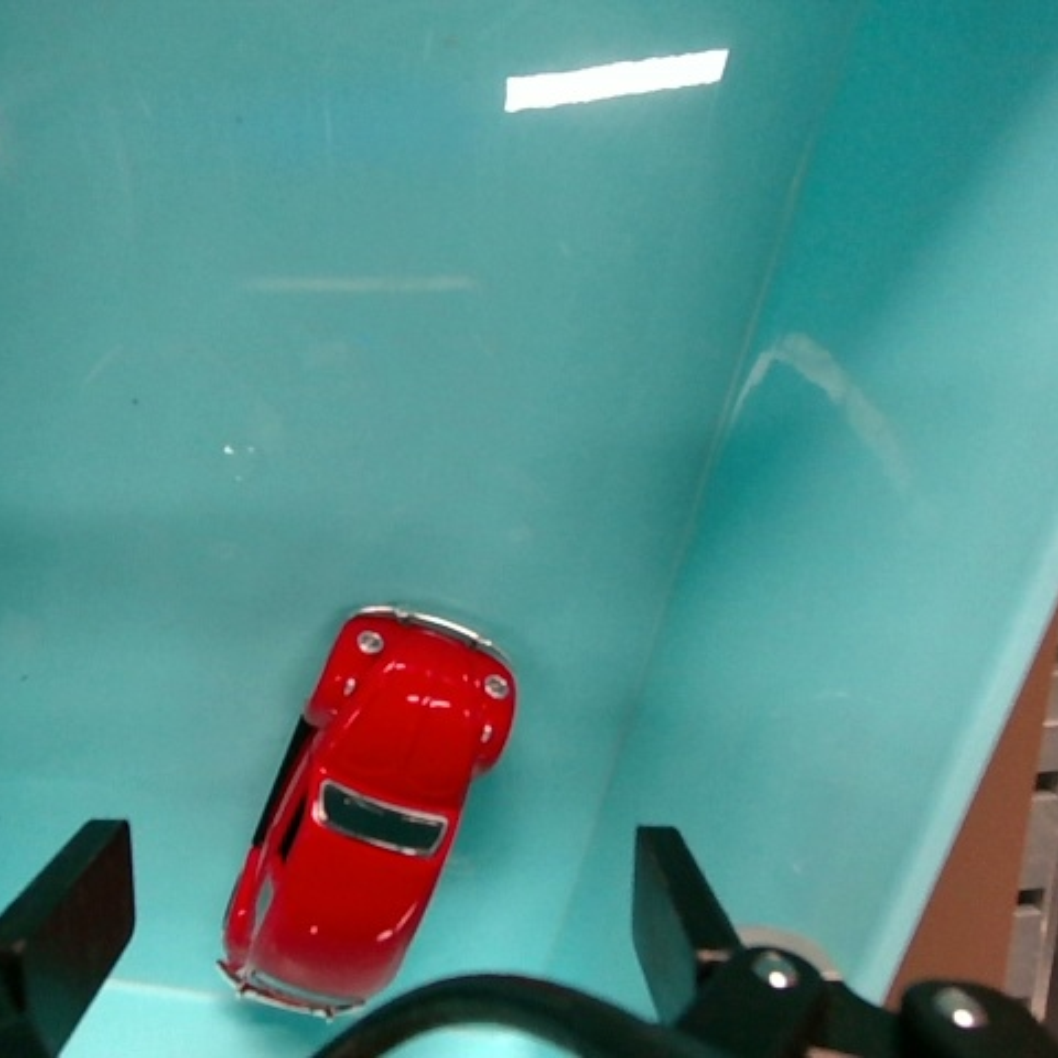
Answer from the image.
**is the red beetle toy over 0.02 metres wide
(yes/no)**
yes

**Longest visible extent of the red beetle toy?**
0.106 metres

**How far off is the red beetle toy from whoever took this picture?**
0.194 metres

